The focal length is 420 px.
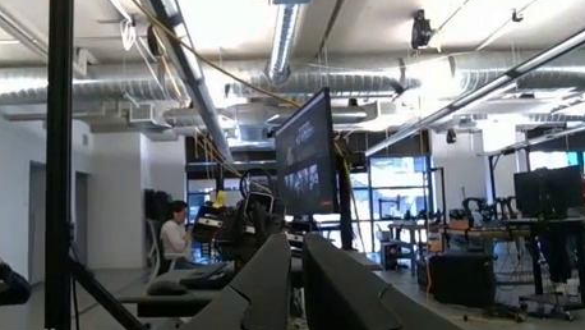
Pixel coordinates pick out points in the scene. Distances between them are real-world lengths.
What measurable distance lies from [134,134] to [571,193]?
17.412ft

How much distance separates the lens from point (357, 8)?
3.868 m

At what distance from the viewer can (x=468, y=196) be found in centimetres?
549.0

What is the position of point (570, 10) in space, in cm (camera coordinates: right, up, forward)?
(258.1, 143.3, 408.7)

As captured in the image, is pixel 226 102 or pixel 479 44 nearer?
pixel 479 44

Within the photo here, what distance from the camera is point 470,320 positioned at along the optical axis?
4.021 m

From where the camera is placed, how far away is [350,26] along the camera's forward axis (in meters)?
4.151

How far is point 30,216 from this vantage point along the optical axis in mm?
5297

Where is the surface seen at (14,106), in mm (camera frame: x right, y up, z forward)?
(-3201, 673, 4523)

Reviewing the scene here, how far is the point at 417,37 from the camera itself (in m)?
4.164

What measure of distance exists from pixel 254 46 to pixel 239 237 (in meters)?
3.895

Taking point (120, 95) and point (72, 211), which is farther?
point (120, 95)

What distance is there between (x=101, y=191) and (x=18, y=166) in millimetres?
1084

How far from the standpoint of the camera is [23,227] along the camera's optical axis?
5.155 metres

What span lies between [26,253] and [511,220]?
5.932 meters

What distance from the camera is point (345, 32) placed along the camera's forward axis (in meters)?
4.250

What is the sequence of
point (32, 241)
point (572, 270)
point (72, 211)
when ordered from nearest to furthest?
1. point (72, 211)
2. point (572, 270)
3. point (32, 241)

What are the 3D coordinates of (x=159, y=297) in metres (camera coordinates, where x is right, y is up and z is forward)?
(-0.396, -0.392, 1.187)

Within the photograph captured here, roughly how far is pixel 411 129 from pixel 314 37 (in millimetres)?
1996

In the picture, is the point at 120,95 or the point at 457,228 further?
the point at 457,228

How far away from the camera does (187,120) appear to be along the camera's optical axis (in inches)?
214.39

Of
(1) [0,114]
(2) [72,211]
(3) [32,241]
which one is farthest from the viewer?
(3) [32,241]

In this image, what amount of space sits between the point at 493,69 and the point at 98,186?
5178 mm
